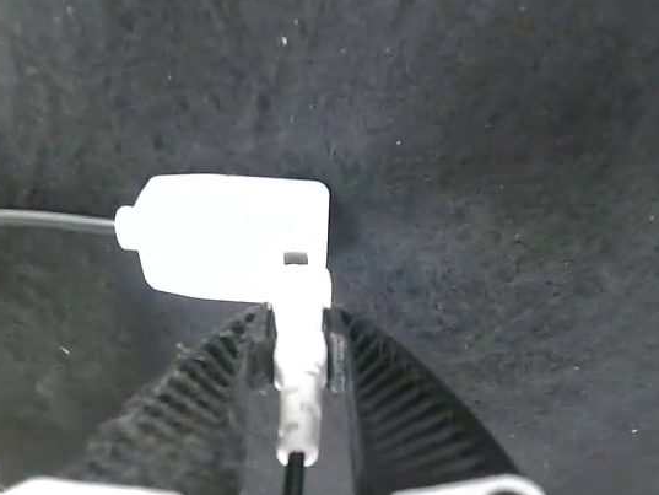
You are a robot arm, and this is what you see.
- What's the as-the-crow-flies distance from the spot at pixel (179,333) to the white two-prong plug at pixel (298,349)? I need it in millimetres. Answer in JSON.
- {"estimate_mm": 81}
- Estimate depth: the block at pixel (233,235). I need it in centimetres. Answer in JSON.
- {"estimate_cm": 14}
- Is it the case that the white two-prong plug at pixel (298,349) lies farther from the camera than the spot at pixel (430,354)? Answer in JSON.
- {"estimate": false}
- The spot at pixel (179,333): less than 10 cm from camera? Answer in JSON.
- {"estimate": false}
